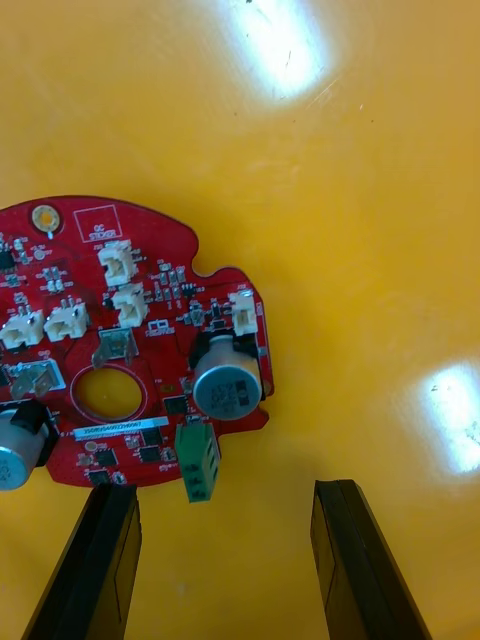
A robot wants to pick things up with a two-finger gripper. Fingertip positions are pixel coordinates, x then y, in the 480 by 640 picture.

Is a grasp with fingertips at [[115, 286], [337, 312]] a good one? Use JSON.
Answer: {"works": false, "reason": "slips"}

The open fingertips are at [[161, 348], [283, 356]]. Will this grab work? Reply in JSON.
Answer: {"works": true}

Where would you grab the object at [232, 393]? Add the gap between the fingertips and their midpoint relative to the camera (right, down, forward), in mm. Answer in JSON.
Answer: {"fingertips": [[145, 346], [298, 350]], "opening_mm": 38, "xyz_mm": [-2, 10, 99]}

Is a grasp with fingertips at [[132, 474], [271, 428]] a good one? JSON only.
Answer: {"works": true}

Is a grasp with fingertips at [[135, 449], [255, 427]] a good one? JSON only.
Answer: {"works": true}

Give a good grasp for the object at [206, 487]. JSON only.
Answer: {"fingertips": [[146, 462], [254, 438]]}

